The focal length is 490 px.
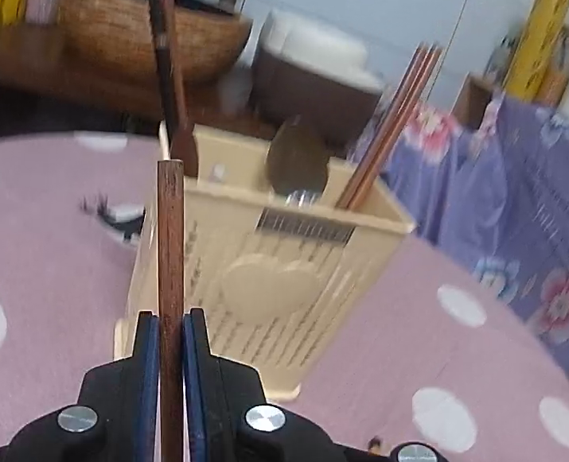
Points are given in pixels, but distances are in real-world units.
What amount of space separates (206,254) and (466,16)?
1.310 meters

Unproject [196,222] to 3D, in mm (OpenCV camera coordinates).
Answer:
(-41, -4, 229)

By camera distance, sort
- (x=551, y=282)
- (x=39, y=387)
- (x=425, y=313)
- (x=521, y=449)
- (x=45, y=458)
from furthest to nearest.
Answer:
(x=551, y=282), (x=425, y=313), (x=521, y=449), (x=39, y=387), (x=45, y=458)

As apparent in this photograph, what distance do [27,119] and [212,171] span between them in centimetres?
81.6

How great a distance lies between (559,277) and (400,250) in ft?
1.589

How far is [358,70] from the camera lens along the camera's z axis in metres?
0.787

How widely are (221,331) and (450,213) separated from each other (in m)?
0.737

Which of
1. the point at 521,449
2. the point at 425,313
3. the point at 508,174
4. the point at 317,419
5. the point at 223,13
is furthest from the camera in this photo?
the point at 508,174

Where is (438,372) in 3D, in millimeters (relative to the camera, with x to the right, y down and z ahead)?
(150, 132, 432)

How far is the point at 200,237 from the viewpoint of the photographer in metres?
0.235

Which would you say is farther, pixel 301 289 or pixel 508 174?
pixel 508 174

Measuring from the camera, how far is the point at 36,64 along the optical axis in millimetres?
708

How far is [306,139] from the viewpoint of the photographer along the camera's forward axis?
273 mm

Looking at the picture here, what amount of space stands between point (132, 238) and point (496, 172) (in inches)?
34.04

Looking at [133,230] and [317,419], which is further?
[133,230]

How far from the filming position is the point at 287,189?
28.5 centimetres

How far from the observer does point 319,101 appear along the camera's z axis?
2.600 feet

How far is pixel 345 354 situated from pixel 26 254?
277 mm

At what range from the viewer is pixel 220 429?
0.249 feet

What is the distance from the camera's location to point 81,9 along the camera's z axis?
2.374 ft

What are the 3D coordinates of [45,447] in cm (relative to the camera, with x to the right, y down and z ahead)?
(-3.4, 3.3, 6.1)

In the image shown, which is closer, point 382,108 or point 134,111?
point 134,111

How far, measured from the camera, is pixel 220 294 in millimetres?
261
